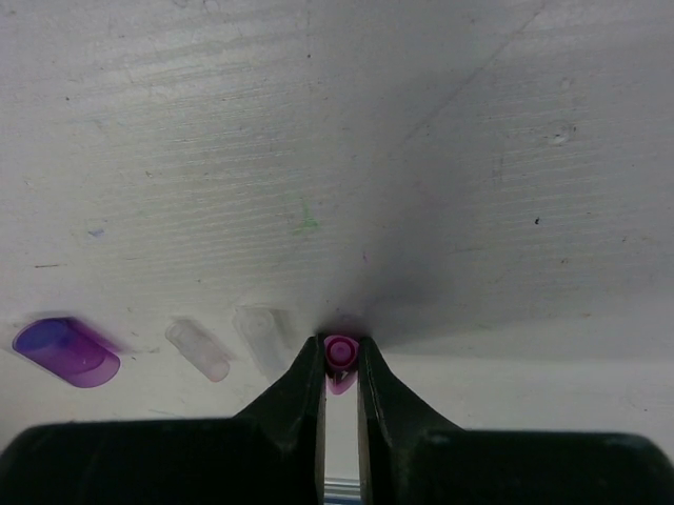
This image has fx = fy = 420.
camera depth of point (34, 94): 0.086 metres
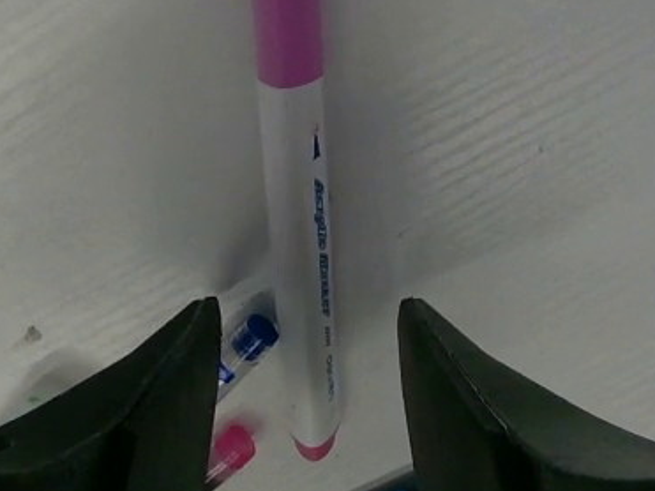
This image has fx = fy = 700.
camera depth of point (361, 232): 0.155 metres
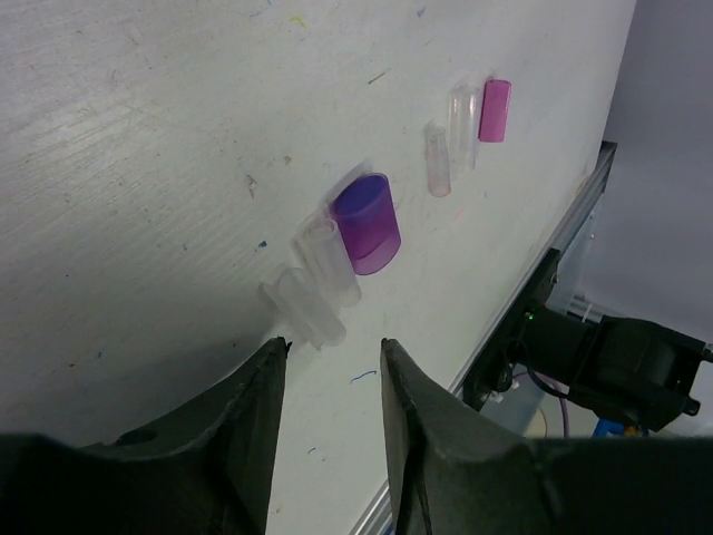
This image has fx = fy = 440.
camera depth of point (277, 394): 0.122 metres
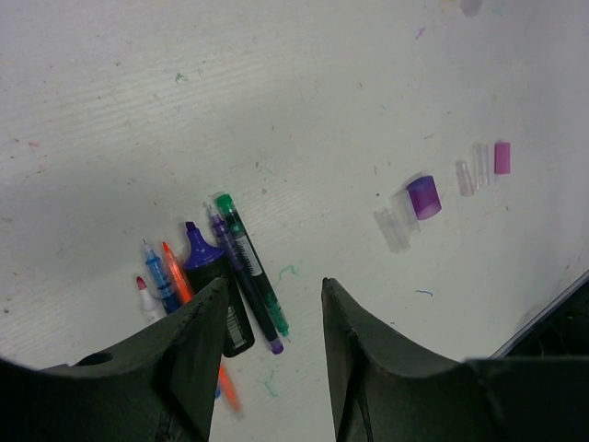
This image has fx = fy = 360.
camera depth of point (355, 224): 0.289 metres
